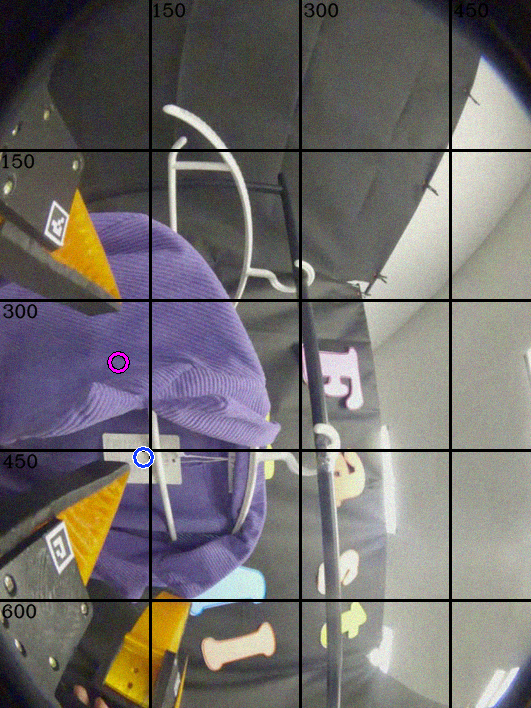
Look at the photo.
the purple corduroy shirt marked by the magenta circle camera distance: 20 cm
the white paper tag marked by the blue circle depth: 26 cm
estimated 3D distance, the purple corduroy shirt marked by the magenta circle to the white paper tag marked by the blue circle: 12 cm
